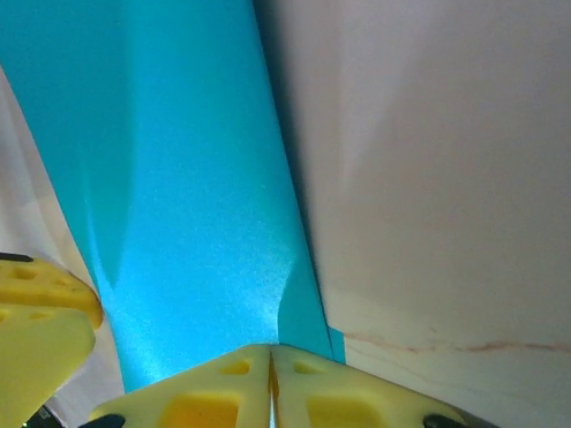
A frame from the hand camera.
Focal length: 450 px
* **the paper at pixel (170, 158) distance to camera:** 8.5cm
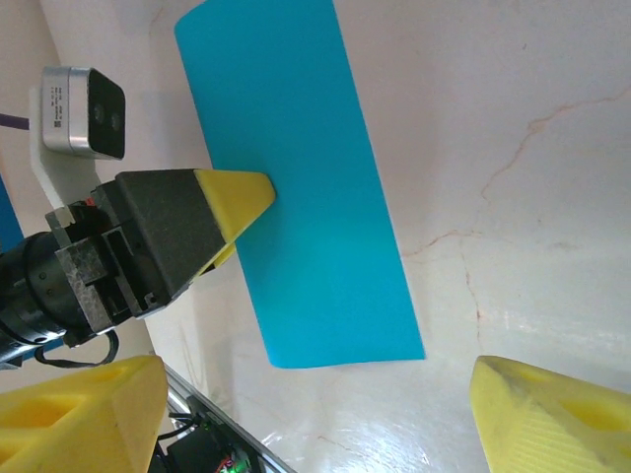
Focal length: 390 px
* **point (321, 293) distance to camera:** 23.5cm
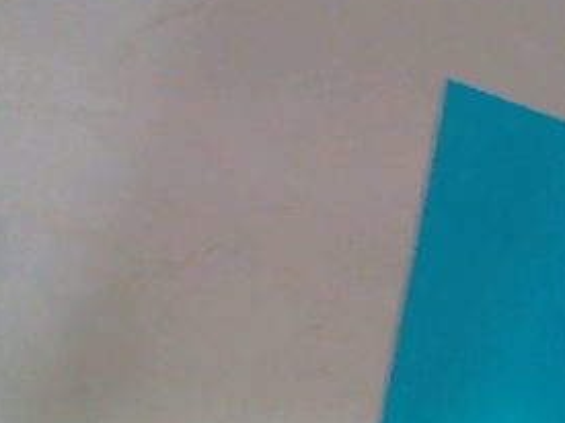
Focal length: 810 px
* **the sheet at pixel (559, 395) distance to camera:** 29.5cm
